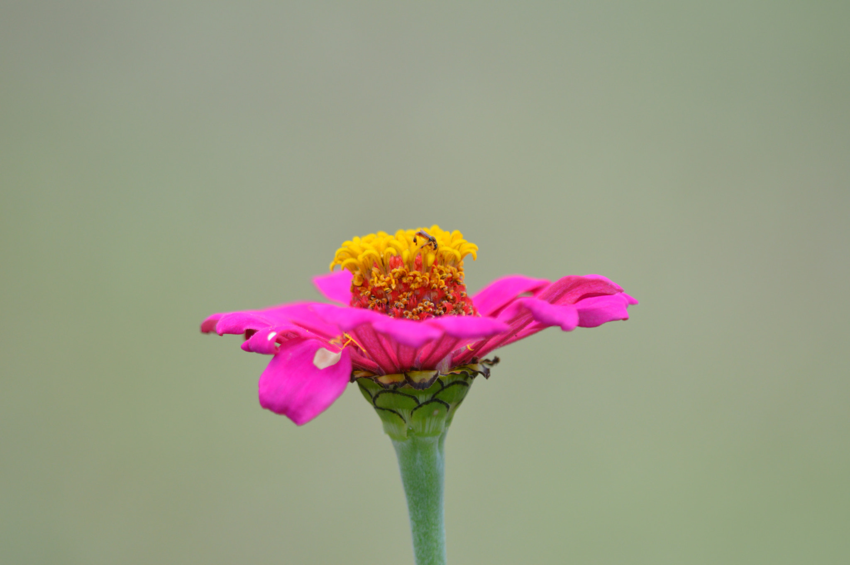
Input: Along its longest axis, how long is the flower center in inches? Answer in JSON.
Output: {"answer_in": 0.7}
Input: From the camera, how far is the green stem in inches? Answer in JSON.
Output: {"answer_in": 4.9}
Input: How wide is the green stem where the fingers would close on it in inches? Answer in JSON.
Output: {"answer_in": 0.2}
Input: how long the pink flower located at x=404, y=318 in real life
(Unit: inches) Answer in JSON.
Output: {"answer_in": 2.2}
